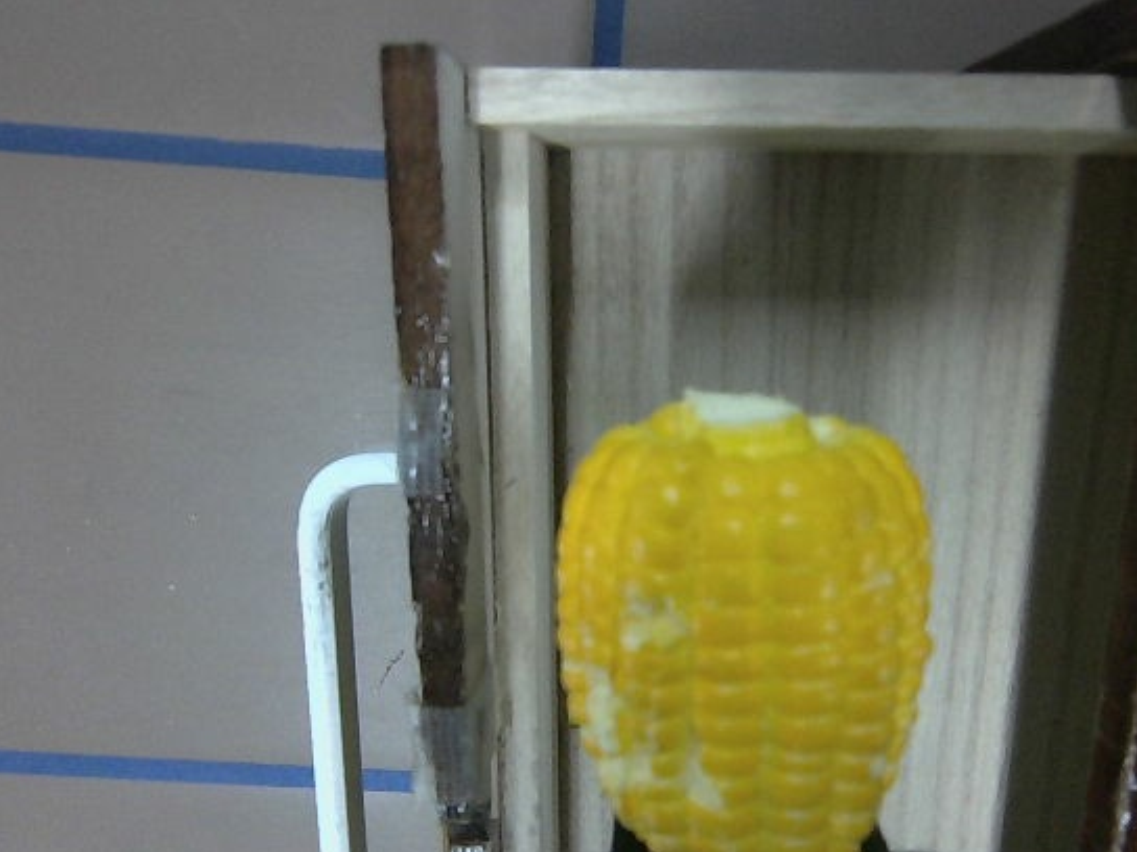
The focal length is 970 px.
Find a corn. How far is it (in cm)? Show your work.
Position in the image: (740, 652)
Endpoints: (561, 677), (922, 677)
Apparent size = 922 - 561 = 361 px
Physical size ≈ 4.6 cm
Depth = focal length * physical size / apparent size = 970 * 4.6 / 361 = 12.4 cm
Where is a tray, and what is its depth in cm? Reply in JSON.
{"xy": [985, 381], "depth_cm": 24.3}
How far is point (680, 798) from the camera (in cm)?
12.0
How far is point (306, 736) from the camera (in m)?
0.387
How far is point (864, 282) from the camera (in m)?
0.236
